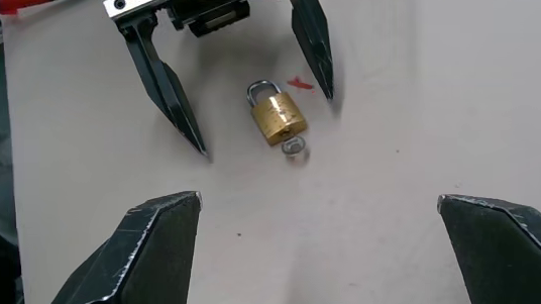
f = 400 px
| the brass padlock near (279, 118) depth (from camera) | 0.20 meters. |
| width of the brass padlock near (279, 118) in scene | 0.02 meters. |
